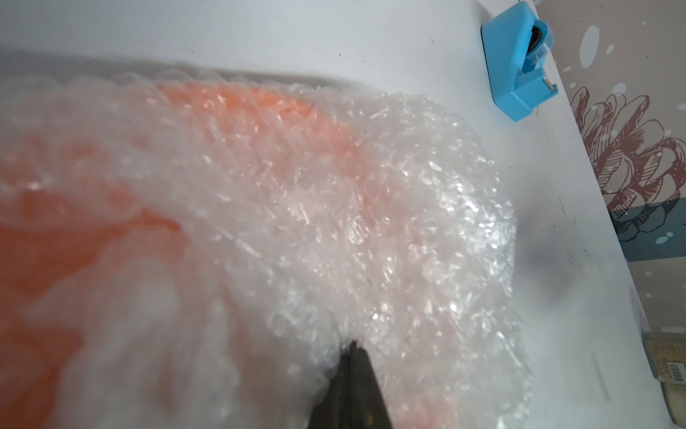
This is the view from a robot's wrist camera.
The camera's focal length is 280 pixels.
(1) Work out how far the spot at 546,98 is from the camera's viewpoint. Answer in a sentence.
Solution: It's roughly 10.3 inches from the lens.
(2) what depth is the spot at 88,37 at
Tell me briefly.
Solution: Looks like 3.1 inches.
(3) What's the range from the camera to the spot at 17,7? Tell me briefly.
Solution: About 2.8 inches from the camera.
(4) What is the depth value of the spot at 439,15? Tell me briefly.
Solution: Roughly 9.0 inches.
